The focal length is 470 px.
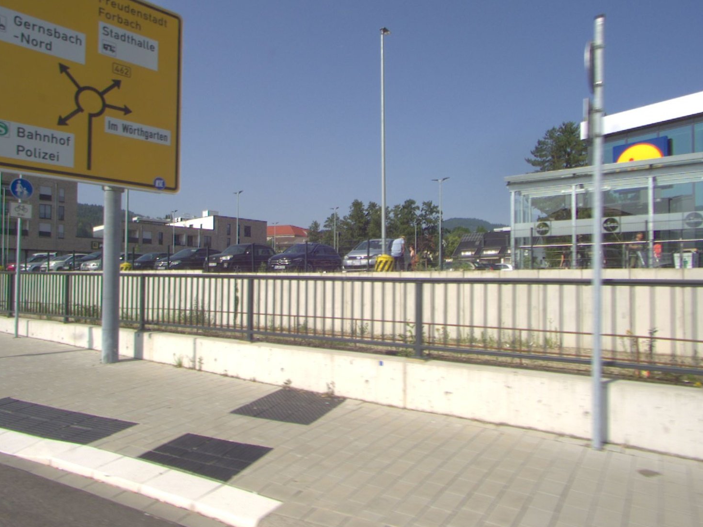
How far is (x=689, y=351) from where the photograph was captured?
1112cm

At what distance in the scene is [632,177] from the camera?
12373mm

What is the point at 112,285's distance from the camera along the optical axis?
22.4m

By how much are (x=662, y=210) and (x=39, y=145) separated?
13.1 metres

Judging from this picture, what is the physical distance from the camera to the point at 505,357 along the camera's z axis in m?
10.9

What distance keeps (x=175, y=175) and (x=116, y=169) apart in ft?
3.11

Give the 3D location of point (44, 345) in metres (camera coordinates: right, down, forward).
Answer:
(-5.47, 1.41, 7.99)

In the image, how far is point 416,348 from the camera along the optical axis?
34.9 feet

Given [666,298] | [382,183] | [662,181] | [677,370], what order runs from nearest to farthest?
[677,370], [666,298], [662,181], [382,183]

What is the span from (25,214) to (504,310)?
1186 cm

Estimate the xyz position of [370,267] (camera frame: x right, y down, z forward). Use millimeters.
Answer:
(610, 133, 15666)

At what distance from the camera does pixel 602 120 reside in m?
3.98

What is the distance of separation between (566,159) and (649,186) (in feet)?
216

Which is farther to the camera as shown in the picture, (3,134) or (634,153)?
(634,153)

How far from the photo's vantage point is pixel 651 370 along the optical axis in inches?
374

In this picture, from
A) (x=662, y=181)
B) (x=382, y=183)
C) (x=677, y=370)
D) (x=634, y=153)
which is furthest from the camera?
(x=634, y=153)

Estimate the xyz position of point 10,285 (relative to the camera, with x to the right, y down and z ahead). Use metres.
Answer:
(-7.57, 0.48, 9.95)

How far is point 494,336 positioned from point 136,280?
16410 mm

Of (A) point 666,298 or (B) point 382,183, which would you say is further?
(B) point 382,183

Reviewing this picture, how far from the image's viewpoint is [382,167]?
1622cm

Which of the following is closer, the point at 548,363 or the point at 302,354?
the point at 548,363

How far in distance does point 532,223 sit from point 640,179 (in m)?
3.28

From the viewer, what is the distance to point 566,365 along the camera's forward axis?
10024 mm
